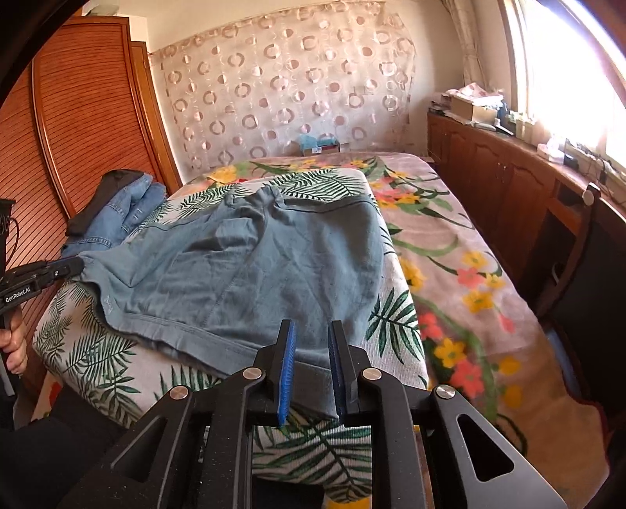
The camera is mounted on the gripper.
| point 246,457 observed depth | 0.047 m |
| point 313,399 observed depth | 0.140 m |
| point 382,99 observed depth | 1.568 m |
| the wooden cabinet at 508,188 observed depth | 0.889 m |
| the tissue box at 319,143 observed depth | 1.817 m |
